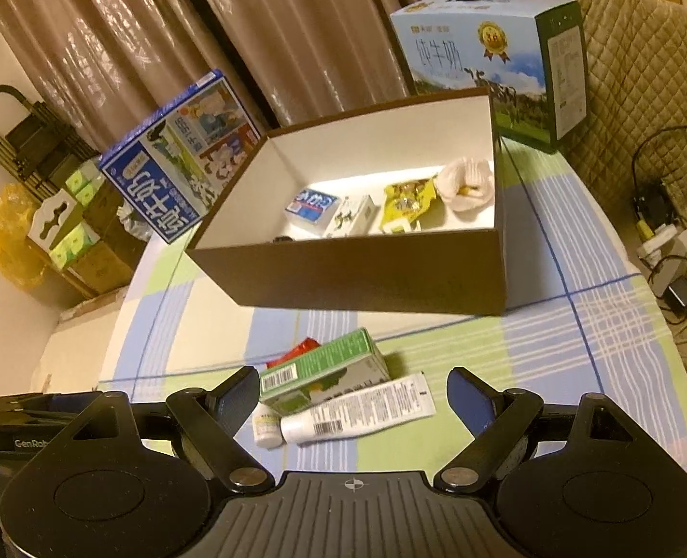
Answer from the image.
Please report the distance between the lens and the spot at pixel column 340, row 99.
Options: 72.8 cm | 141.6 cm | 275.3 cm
141.6 cm
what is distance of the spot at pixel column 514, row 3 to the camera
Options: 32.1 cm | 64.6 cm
32.1 cm
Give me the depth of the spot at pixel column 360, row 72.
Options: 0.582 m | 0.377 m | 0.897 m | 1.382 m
1.382 m
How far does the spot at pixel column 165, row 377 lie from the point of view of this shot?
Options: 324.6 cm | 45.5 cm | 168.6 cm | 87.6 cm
45.5 cm
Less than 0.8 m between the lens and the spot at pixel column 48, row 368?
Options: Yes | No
No
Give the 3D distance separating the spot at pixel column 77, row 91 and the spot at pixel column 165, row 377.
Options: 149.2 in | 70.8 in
70.8 in
